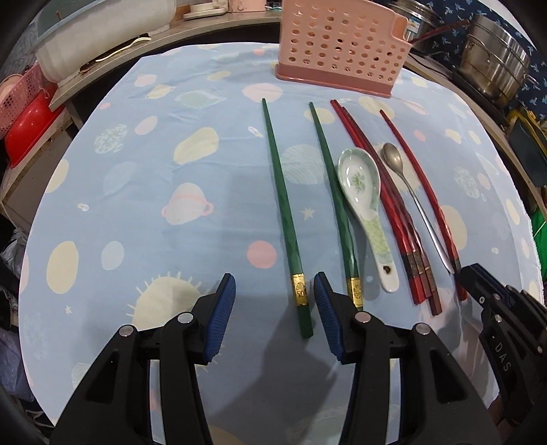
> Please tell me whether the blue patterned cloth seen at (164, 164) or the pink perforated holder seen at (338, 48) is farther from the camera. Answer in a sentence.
In terms of distance to the camera, between the blue patterned cloth seen at (164, 164) and the pink perforated holder seen at (338, 48) the larger belongs to the pink perforated holder.
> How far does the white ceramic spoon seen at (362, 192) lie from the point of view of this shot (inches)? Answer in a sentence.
Along the camera's viewing axis, the white ceramic spoon seen at (362, 192) is 6.2 inches out.
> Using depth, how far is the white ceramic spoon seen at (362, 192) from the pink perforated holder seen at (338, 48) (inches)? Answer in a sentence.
The estimated distance from the pink perforated holder seen at (338, 48) to the white ceramic spoon seen at (362, 192) is 8.1 inches.
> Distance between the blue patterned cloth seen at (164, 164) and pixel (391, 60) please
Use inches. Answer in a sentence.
The direct distance between the blue patterned cloth seen at (164, 164) and pixel (391, 60) works out to 12.6 inches.
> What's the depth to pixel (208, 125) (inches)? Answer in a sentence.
Pixel (208, 125) sits 7.5 inches from the camera.
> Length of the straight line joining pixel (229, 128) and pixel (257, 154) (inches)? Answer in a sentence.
Measured in 3D, the distance from pixel (229, 128) to pixel (257, 154) is 1.8 inches.
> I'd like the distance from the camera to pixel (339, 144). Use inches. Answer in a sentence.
The estimated depth of pixel (339, 144) from the camera is 7.4 inches.
